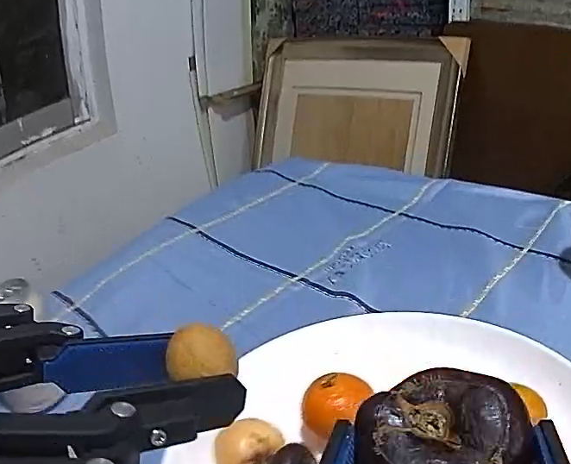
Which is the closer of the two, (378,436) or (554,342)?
(378,436)

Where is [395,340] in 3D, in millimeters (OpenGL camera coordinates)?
(74, -73, -350)

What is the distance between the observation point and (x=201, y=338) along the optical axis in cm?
17.7

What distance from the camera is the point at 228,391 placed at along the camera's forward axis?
6.53 inches

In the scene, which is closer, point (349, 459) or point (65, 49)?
point (349, 459)

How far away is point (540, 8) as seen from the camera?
3.723ft

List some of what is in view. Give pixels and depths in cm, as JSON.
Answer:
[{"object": "dark purple wrinkled round fruit", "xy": [440, 458], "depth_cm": 9.6}]

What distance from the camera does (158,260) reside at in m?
0.551

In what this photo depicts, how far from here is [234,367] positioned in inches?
6.92

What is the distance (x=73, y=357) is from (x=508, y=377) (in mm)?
261

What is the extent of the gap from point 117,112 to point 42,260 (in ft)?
1.441

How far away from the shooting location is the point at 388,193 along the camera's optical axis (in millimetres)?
637

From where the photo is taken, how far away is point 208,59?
157.1 cm

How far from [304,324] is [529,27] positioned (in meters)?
1.073

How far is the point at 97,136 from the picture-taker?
4.617 ft

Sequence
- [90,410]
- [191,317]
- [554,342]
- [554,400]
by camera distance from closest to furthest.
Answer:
[90,410]
[554,400]
[554,342]
[191,317]

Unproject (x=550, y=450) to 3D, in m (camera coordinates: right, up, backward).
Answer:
(0.051, -0.044, -0.089)

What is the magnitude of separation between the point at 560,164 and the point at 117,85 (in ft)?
3.870
